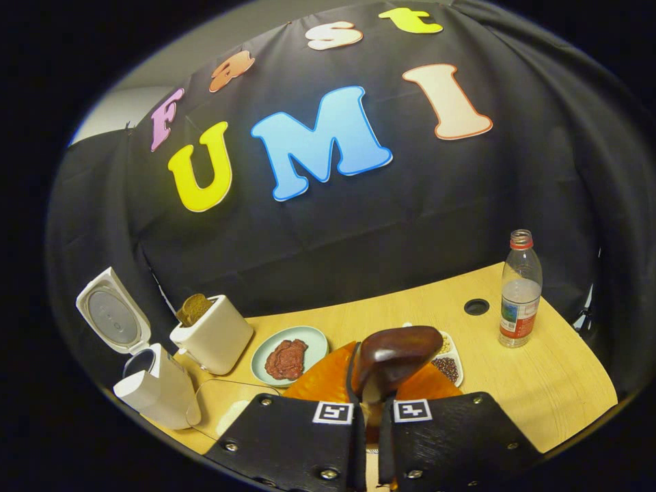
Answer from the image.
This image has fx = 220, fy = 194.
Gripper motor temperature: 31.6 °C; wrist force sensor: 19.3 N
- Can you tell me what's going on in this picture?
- A gripper holds a shiny dark brown object over a light wooden table with a toaster, a plate of food, a bottle and an open white appliance, in front of a black curtain with colorful letters spelling "Fast UMI".
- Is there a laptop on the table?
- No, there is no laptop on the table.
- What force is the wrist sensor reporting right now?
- The wrist force sensor is reporting 19.3 N.
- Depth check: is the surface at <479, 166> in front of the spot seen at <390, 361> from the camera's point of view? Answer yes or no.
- No.
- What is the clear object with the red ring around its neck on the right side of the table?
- A plastic bottle
